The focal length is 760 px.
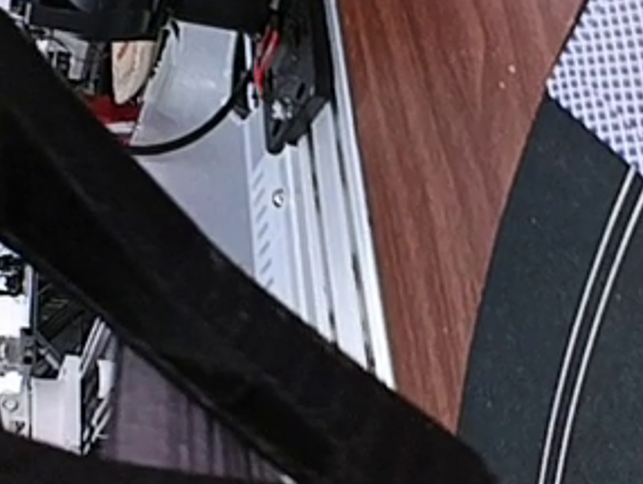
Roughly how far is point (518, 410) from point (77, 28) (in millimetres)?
282

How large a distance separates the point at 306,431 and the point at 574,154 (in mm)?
165

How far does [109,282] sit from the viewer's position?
0.070 metres

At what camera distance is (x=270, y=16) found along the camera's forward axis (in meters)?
0.414

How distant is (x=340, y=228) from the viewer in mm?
344

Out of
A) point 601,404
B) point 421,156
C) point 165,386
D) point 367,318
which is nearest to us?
point 165,386

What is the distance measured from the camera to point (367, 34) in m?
0.337

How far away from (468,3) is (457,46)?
16mm

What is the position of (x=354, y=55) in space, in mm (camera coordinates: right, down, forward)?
(15, -87, 348)

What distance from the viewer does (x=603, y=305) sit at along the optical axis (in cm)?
19.0

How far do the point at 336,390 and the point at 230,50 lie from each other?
0.489 meters

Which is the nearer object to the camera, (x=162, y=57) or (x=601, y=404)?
(x=601, y=404)

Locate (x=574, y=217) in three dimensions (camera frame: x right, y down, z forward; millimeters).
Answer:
(70, -6, 203)

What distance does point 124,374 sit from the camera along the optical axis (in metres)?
0.070

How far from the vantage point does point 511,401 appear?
22.2 centimetres

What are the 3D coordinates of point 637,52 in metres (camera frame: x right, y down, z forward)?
(0.081, -0.048, 0.181)

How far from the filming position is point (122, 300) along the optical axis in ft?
0.228

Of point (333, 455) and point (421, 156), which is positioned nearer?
point (333, 455)

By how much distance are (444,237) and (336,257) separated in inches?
3.46

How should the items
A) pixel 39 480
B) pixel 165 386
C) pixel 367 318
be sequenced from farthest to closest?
pixel 367 318 → pixel 165 386 → pixel 39 480

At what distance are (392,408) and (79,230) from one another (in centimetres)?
3.3

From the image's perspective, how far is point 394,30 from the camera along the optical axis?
315 millimetres

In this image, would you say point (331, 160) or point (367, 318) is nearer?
point (367, 318)
